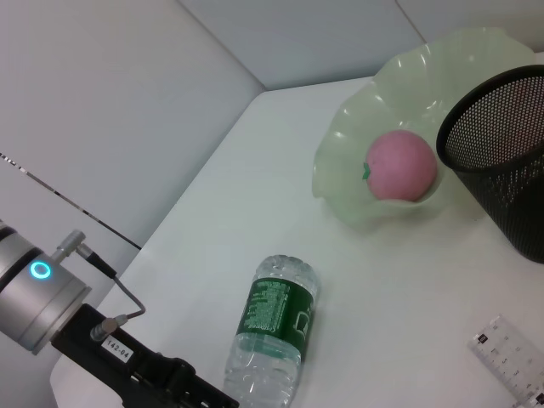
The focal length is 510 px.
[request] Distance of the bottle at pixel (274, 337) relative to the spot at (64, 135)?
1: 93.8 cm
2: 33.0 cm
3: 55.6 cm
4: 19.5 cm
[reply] 3
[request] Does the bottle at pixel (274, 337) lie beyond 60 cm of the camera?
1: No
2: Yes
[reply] 1
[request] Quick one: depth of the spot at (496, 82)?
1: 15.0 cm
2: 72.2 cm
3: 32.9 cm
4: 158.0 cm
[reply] 3
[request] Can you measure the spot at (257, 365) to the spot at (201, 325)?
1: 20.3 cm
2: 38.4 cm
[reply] 1
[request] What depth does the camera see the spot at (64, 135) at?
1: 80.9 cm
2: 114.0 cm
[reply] 1
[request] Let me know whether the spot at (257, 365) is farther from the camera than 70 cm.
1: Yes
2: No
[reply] 2
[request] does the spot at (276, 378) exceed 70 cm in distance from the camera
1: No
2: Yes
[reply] 1
